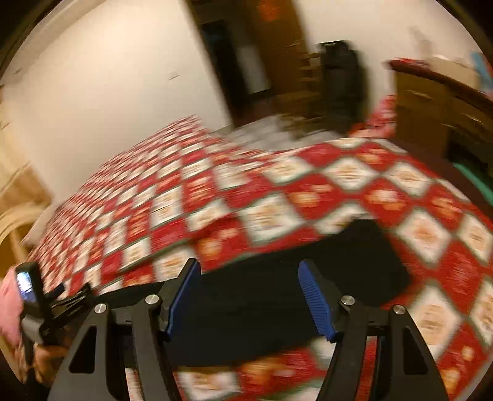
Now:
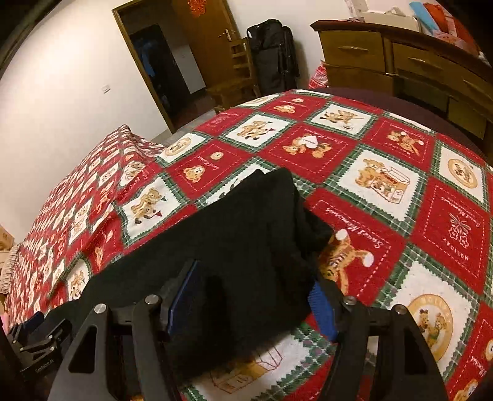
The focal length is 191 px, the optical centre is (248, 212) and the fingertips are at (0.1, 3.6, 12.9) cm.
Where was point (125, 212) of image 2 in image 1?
[245, 216]
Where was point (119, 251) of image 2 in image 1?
[249, 250]
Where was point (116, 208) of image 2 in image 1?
[233, 210]
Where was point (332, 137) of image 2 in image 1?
[402, 194]
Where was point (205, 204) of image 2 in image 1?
[321, 230]
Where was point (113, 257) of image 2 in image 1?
[243, 253]
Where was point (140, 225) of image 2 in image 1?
[266, 231]
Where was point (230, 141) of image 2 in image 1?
[331, 178]
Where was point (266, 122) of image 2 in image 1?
[356, 168]
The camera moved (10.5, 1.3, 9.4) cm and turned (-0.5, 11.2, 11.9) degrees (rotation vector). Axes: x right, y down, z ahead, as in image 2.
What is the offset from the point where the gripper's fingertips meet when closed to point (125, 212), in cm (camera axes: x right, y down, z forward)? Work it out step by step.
Same point in image 1: (245, 216)
Lens distortion: too large to triangulate
Depth ≈ 22.7 cm
Right of the camera ≈ -17.3 cm
Down from the camera ≈ -0.1 cm
Offset = (right, down, depth) − fingertips = (-17.3, -0.1, 22.7) − (0.1, 3.6, 12.9) = (-17.4, -3.7, 9.8) cm
Would the fingertips close on that exact spot? no
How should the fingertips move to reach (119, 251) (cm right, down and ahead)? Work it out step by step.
Same point in image 1: (249, 250)
Lens distortion: too large to triangulate
Depth ≈ 18.3 cm
Right of the camera ≈ -15.1 cm
Down from the camera ≈ 4.6 cm
Offset = (right, down, depth) − fingertips = (-15.1, 4.6, 18.3) − (0.1, 3.6, 12.9) = (-15.2, 1.0, 5.4) cm
Would the fingertips close on that exact spot? no
